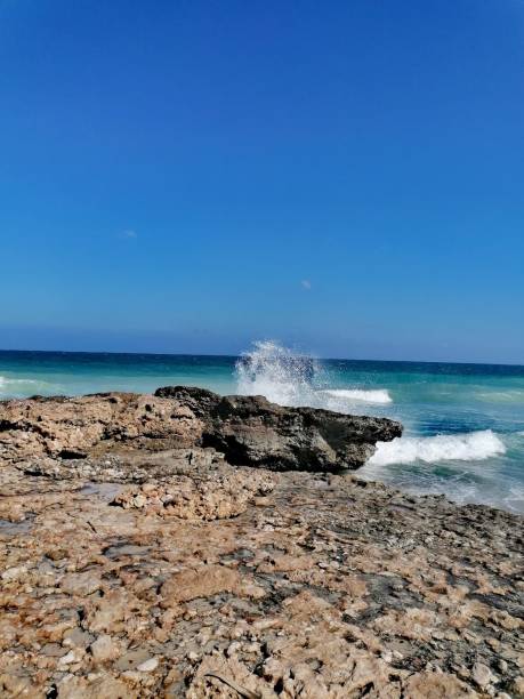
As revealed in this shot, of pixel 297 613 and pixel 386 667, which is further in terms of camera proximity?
pixel 297 613

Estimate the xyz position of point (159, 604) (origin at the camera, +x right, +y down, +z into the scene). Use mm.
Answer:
(-674, 1673, 3139)

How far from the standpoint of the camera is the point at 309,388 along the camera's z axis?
34.6 meters

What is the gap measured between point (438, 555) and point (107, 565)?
3048 mm

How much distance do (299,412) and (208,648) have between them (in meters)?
6.52

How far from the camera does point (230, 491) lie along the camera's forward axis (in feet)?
18.7

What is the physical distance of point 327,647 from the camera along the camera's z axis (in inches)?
111

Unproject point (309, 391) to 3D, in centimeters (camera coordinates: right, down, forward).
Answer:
(323, 281, 3225)

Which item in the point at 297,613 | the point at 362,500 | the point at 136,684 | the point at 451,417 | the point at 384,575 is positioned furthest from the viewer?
the point at 451,417

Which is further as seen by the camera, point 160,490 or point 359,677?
point 160,490

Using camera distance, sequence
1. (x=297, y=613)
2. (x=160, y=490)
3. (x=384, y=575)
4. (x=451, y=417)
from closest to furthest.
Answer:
(x=297, y=613) → (x=384, y=575) → (x=160, y=490) → (x=451, y=417)

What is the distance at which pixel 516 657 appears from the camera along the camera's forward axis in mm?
2941

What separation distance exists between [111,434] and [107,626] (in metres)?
5.23

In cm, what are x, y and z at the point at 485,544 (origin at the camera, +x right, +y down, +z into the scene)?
(243, 211, 519)

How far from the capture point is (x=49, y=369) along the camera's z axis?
1911 inches

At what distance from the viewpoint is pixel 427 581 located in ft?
12.8

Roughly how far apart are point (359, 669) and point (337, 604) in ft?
2.33

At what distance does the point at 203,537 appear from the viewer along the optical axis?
4.39 meters

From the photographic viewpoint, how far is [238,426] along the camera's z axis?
8758 mm

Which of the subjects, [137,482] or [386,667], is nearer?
[386,667]

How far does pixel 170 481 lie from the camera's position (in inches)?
236

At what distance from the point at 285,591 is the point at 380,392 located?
37702mm

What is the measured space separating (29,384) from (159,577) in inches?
1275
